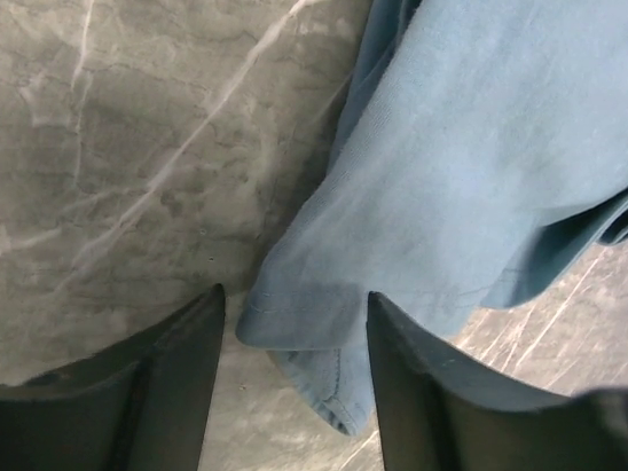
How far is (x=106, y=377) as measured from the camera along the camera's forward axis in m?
0.075

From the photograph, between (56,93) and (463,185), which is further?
(463,185)

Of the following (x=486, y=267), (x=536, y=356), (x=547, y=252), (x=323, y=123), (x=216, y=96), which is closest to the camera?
(x=216, y=96)

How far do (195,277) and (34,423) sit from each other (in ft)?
0.327

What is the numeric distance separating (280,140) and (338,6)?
0.046m

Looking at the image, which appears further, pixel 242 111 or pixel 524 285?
pixel 524 285

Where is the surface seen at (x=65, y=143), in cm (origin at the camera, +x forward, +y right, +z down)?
(11.4, -6.4, -2.3)

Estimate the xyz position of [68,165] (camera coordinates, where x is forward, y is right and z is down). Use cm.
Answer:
(11.6, -6.4, -1.8)

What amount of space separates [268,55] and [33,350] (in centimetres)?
11.1

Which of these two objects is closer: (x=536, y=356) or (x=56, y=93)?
(x=56, y=93)

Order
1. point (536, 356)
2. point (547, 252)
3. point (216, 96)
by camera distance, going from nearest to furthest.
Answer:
point (216, 96), point (547, 252), point (536, 356)

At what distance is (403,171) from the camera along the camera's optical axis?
14.3cm

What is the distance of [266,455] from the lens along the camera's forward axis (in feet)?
0.657

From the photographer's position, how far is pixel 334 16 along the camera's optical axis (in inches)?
5.66

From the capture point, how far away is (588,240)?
0.767ft

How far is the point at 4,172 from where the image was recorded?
0.109 m

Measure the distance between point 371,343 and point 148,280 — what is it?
0.073 metres

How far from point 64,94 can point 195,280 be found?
0.067 m

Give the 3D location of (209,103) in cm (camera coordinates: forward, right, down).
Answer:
(13.1, -3.1, -3.8)

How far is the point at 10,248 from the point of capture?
0.115m

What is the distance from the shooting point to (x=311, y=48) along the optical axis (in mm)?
143

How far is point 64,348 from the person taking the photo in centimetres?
13.2
